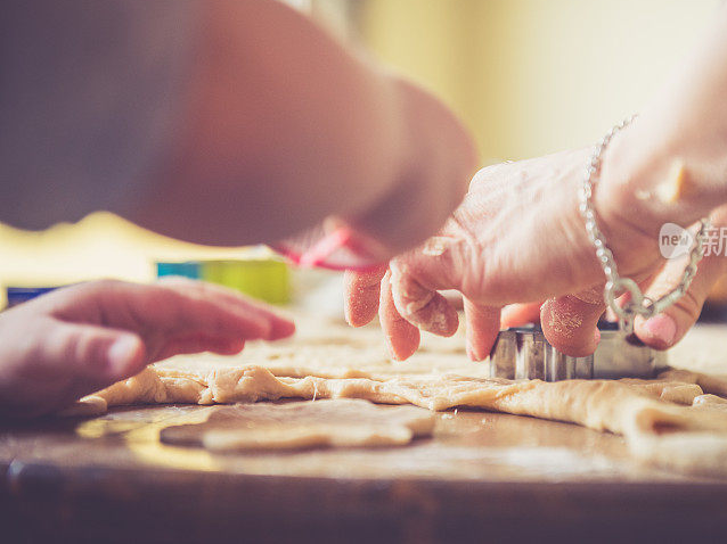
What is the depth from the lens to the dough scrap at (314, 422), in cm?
50.8
